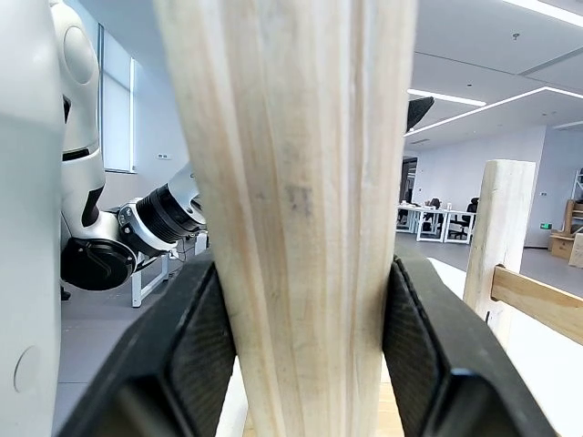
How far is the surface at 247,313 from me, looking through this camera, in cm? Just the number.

7.3

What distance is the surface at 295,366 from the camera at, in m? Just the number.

0.080

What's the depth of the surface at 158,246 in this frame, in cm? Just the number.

31.2

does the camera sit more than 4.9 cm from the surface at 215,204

Yep.

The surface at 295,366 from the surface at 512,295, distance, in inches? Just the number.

8.4

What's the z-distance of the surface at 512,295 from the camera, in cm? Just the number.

21.6

